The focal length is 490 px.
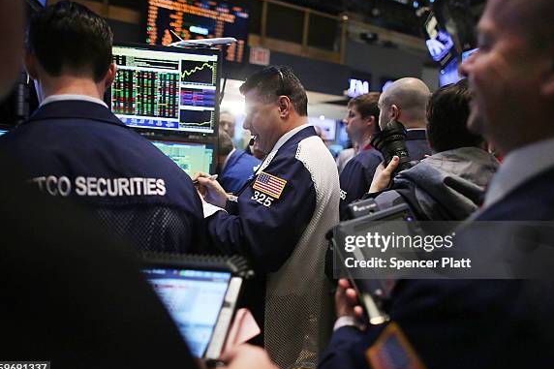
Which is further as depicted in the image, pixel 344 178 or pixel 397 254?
pixel 344 178

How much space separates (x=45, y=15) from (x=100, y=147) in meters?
0.42

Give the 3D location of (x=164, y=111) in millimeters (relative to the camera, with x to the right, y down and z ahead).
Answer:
(-487, -314, 2137)

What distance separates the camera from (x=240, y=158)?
10.9 feet

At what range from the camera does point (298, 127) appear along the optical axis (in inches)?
87.8

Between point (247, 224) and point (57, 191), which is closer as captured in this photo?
point (57, 191)

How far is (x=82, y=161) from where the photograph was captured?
1.19 m

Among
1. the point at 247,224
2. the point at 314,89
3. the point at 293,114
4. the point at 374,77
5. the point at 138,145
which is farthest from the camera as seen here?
the point at 374,77

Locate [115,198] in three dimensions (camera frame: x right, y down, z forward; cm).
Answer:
(-40, 3, 123)

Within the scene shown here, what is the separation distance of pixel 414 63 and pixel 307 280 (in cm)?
883

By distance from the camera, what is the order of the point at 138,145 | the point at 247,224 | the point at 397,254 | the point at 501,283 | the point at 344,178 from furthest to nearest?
the point at 344,178, the point at 247,224, the point at 138,145, the point at 397,254, the point at 501,283

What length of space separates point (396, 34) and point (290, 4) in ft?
12.4

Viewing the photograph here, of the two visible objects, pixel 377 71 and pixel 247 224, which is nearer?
pixel 247 224

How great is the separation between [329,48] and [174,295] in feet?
28.0

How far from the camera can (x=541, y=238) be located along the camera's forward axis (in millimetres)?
762

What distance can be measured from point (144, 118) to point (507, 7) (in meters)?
1.61

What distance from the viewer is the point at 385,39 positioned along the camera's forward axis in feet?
36.9

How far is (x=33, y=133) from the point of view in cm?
118

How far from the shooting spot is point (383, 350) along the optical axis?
31.0 inches

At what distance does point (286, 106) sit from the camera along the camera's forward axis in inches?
87.8

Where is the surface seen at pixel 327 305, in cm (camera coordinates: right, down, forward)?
(22, 52, 213)

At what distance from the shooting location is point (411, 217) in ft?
3.69

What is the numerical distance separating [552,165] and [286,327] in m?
1.47
